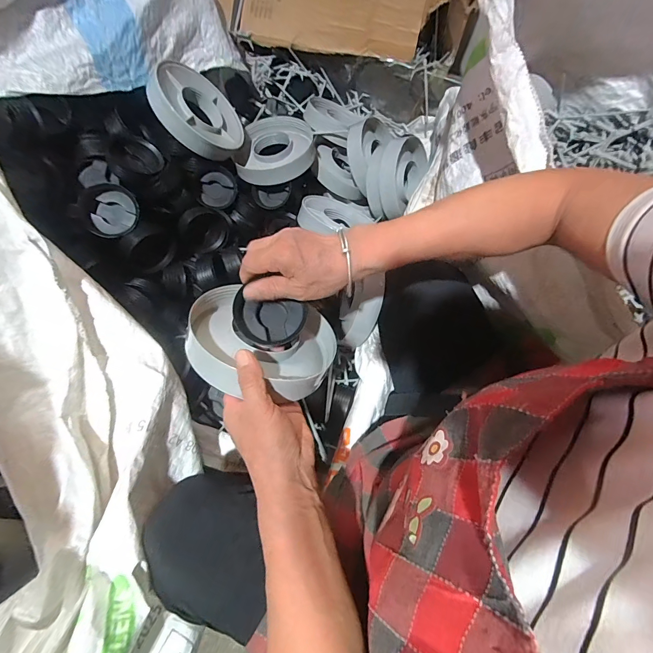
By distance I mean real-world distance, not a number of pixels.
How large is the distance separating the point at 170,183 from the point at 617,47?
71.1 centimetres

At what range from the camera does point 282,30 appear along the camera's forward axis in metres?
0.79

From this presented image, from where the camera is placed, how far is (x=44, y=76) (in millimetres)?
473

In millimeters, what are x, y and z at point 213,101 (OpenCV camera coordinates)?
(-201, -402, 620)

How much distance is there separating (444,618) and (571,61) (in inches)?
29.70

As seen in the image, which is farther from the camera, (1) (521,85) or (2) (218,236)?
(2) (218,236)

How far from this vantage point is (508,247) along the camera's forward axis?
1.059ft

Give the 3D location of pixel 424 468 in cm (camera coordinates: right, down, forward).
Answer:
(7.5, 10.8, 26.3)

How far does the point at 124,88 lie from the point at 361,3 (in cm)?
59.1

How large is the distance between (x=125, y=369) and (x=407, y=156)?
62.5cm

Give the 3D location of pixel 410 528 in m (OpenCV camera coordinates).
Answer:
(0.057, 0.138, 0.238)

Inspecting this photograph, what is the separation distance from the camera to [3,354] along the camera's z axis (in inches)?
15.17

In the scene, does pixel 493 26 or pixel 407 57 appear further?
pixel 407 57

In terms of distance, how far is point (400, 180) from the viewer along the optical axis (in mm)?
669

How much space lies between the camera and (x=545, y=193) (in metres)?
0.30

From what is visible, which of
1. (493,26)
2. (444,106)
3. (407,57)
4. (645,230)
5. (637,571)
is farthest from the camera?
(407,57)

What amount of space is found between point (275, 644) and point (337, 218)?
59.0cm

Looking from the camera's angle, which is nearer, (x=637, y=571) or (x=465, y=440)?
(x=637, y=571)

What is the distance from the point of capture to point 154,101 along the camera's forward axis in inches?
21.03

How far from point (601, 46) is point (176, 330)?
77.3 cm

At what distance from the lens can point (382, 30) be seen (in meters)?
0.78

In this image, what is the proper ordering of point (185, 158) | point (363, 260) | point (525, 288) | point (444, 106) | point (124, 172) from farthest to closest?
point (444, 106), point (185, 158), point (124, 172), point (525, 288), point (363, 260)

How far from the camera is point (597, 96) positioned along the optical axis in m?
0.58
